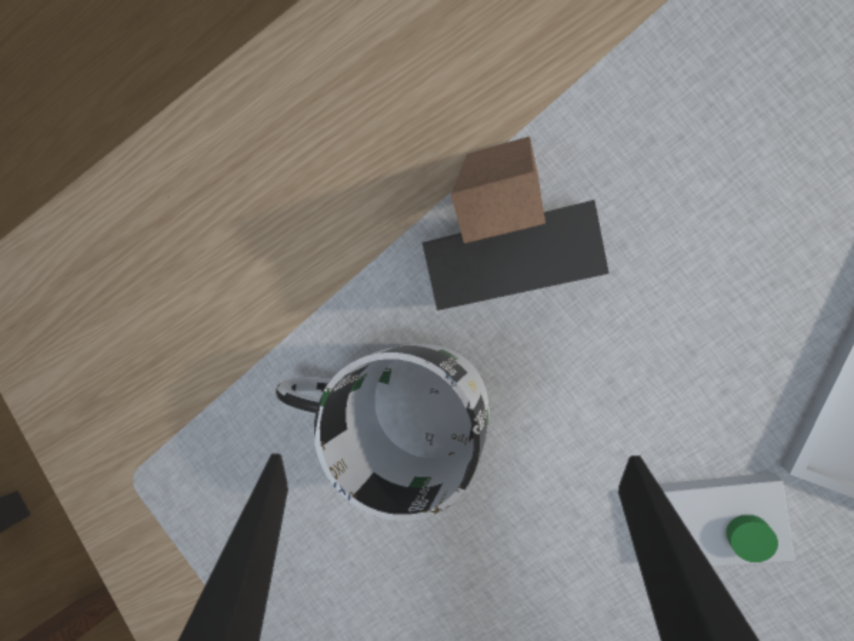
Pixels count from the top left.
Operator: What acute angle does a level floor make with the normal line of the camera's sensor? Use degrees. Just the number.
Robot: 76
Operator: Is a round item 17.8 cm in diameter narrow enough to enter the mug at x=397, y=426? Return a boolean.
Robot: false
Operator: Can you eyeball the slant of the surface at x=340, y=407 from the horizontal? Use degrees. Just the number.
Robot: 88
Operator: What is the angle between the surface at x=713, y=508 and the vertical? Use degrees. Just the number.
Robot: 90
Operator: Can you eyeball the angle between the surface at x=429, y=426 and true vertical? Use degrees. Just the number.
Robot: 90
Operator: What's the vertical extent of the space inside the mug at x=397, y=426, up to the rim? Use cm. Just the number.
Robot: 8.2
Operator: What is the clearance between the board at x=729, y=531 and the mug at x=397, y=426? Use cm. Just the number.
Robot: 10.3
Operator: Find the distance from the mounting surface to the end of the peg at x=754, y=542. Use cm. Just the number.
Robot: 1.1
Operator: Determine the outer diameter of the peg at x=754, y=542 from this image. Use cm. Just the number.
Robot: 2.5
